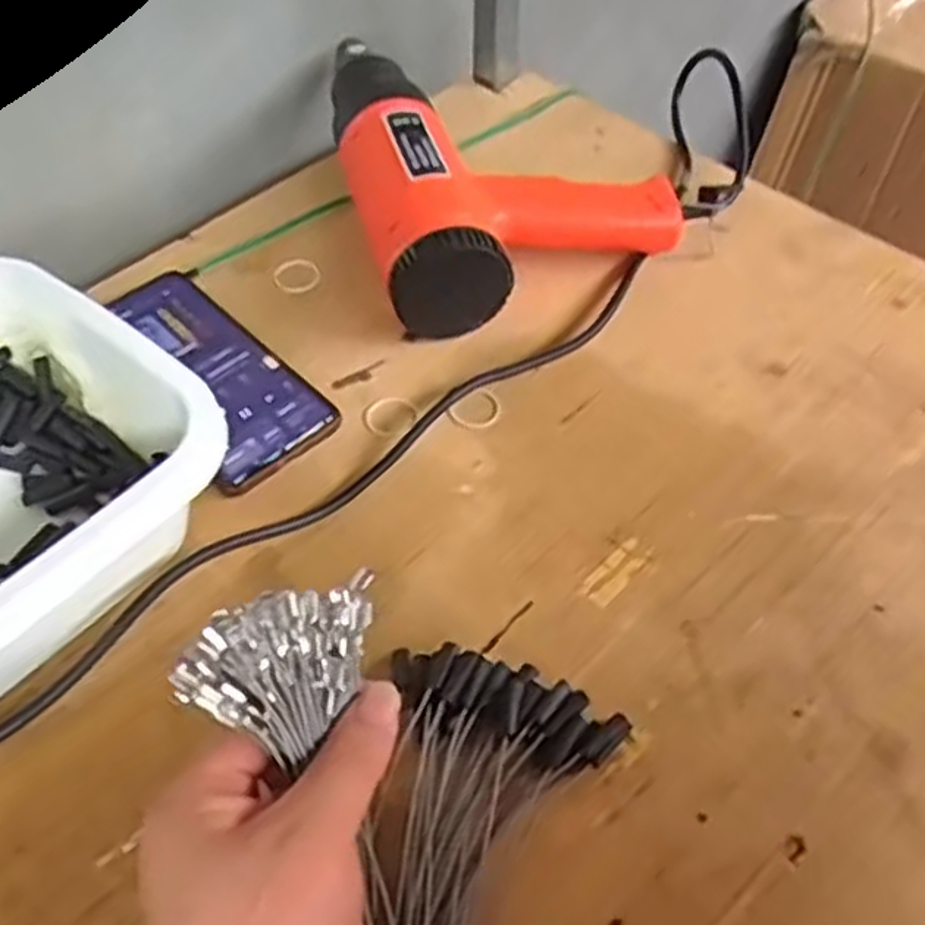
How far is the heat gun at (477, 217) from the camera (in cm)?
63.0
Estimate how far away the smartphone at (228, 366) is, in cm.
54.6
